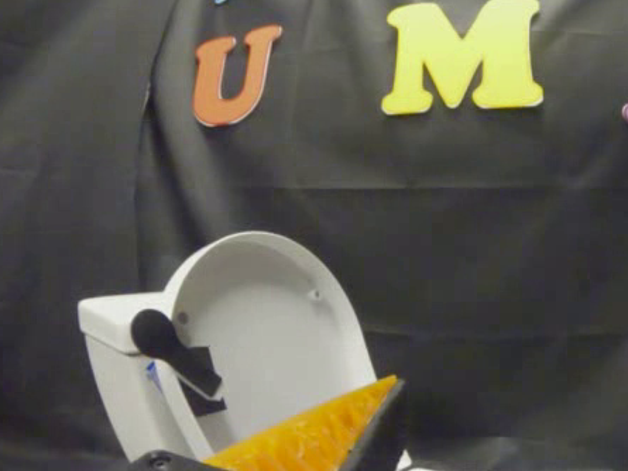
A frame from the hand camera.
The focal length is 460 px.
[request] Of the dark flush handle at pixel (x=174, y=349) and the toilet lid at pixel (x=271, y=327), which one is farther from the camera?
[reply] The toilet lid is the more distant one.
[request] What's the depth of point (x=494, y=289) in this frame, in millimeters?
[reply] It's roughly 998 millimeters from the lens.
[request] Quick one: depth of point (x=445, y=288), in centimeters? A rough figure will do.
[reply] It's 106 centimeters away.
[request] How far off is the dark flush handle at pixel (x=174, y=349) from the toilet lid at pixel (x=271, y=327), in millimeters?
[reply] Roughly 209 millimeters.
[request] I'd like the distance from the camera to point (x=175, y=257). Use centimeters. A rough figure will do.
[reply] Approximately 144 centimeters.
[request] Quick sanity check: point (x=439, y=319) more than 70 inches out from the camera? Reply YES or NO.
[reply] NO.
